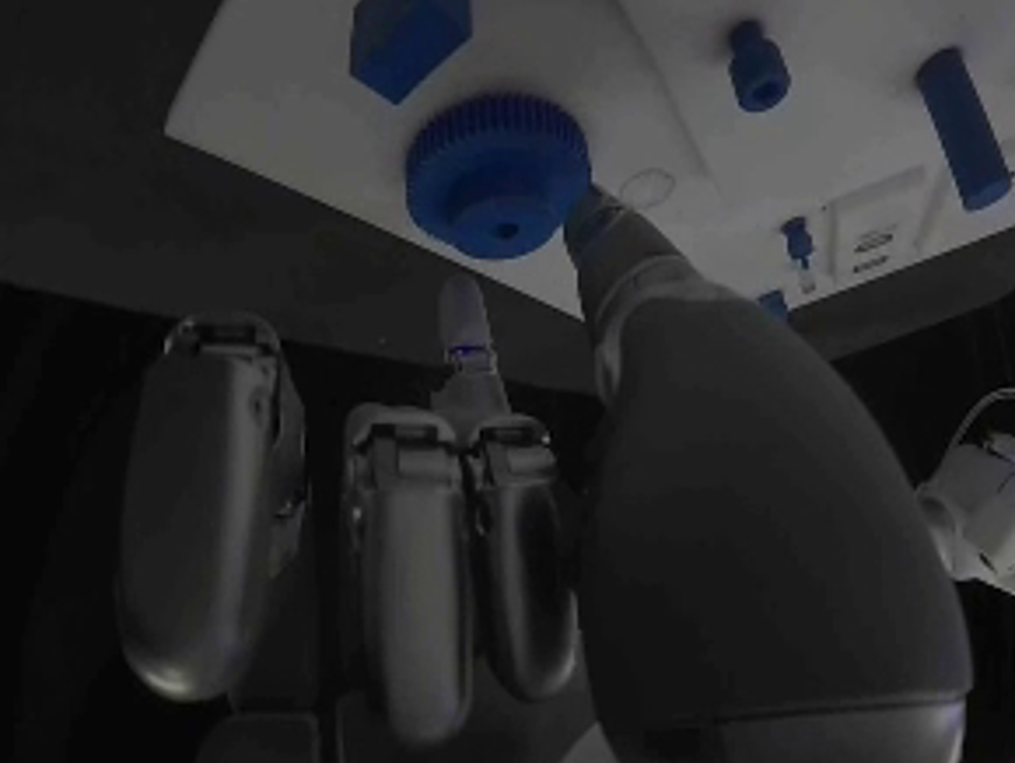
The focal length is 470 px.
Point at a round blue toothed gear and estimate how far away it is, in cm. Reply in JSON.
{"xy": [491, 173], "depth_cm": 12.9}
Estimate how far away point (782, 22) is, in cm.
9.6
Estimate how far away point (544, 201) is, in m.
0.139
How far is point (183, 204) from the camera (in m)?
0.130
